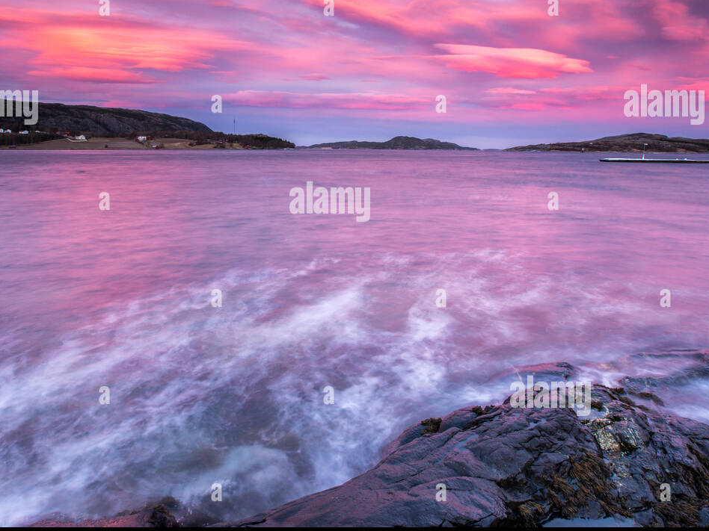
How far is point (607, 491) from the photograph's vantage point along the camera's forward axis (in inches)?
134

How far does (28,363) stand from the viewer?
5819 millimetres

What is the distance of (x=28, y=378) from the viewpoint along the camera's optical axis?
5472 millimetres

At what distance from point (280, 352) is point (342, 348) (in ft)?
3.19

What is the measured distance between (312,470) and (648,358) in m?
5.34

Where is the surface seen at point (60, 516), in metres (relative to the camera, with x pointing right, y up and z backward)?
(-2.49, -2.11, -3.54)

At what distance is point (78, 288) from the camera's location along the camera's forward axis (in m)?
8.74

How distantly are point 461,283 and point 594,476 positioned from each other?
677cm

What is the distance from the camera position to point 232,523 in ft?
11.1

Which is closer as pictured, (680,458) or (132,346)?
(680,458)

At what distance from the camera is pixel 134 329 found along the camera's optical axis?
703cm

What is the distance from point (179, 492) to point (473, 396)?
3.59 meters

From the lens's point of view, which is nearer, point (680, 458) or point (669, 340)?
point (680, 458)

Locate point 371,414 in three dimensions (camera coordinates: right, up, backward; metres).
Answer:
(0.18, -1.78, -5.21)

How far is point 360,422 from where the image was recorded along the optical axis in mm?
5052

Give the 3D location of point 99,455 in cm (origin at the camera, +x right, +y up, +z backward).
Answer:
(-257, -191, -421)

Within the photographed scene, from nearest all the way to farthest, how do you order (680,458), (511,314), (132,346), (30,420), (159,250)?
(680,458) → (30,420) → (132,346) → (511,314) → (159,250)

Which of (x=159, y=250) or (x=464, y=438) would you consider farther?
(x=159, y=250)

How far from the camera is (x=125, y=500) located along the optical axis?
3.72 meters

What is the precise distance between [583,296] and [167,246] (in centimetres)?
1143

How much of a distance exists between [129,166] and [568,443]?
233ft

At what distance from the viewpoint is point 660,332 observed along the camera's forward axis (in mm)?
7577

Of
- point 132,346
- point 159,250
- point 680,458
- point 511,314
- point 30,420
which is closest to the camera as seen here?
point 680,458
